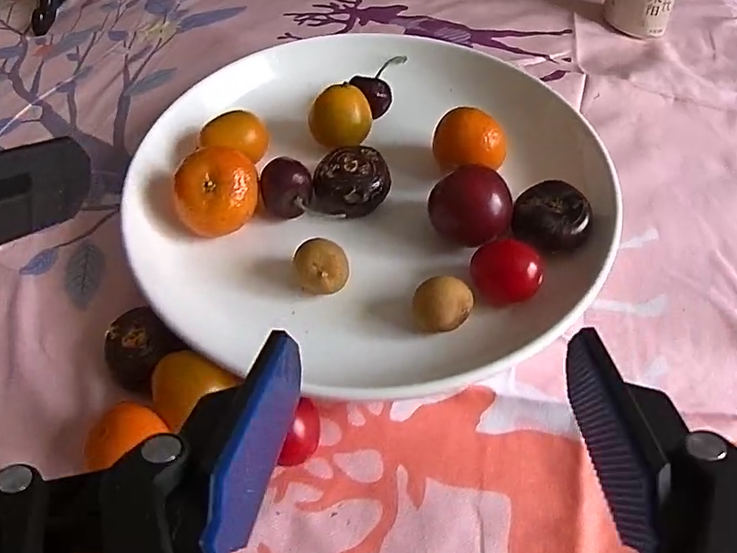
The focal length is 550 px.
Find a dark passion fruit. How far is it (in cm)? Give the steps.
Pixel: (352, 177)
Opposite edges: (312, 181), (390, 181)
Apparent size = 390 - 312 = 78 px
Actual size ~ 3.9 cm
Depth = focal length * actual size / apparent size = 550 * 3.9 / 78 = 27.5 cm
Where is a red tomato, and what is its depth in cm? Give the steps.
Pixel: (506, 268)
Opposite edges: (470, 271), (542, 271)
Apparent size = 542 - 470 = 72 px
Actual size ~ 3.2 cm
Depth = focal length * actual size / apparent size = 550 * 3.2 / 72 = 24.4 cm
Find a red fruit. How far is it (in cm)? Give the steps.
Pixel: (471, 204)
Opposite edges: (432, 225), (507, 187)
Apparent size = sqrt((507 - 432)**2 + (225 - 187)**2) = 84 px
Actual size ~ 4.0 cm
Depth = focal length * actual size / apparent size = 550 * 4.0 / 84 = 26.2 cm
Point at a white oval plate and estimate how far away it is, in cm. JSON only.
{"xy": [223, 293], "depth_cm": 24.0}
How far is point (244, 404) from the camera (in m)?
0.090
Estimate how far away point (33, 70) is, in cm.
38.9
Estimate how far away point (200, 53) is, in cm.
39.2
